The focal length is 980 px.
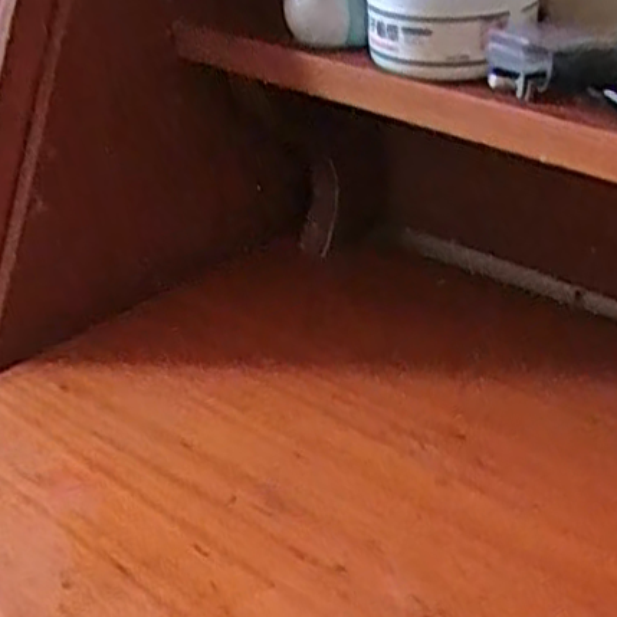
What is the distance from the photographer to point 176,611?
442 mm

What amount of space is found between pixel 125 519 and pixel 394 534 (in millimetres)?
135

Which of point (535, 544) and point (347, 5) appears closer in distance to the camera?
point (535, 544)

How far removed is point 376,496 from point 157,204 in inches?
11.18

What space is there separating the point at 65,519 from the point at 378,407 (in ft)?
0.594

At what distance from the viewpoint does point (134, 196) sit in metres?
0.673

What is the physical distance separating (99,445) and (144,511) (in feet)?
0.224

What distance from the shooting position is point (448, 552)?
1.519 feet

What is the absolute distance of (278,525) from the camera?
19.17 inches

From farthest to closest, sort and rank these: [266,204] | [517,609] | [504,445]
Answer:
[266,204]
[504,445]
[517,609]

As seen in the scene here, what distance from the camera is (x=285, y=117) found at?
600 millimetres

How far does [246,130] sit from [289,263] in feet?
0.558

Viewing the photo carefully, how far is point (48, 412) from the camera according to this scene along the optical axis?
0.581 meters

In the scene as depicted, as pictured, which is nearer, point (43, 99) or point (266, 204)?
point (43, 99)

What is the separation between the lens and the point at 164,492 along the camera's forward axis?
0.509 metres

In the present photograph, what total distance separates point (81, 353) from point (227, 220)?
13.7cm

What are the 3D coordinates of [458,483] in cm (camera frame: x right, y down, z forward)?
(7.7, 9.1, 50.2)

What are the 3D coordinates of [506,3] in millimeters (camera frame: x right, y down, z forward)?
(100, -154, 493)

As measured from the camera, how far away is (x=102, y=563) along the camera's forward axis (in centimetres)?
47.0

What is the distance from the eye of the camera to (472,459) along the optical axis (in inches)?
20.50

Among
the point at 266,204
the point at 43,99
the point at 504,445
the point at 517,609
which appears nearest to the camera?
the point at 517,609

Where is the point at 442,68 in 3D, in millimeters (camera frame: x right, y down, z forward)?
(70, -126, 514)

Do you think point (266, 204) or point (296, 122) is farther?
point (266, 204)
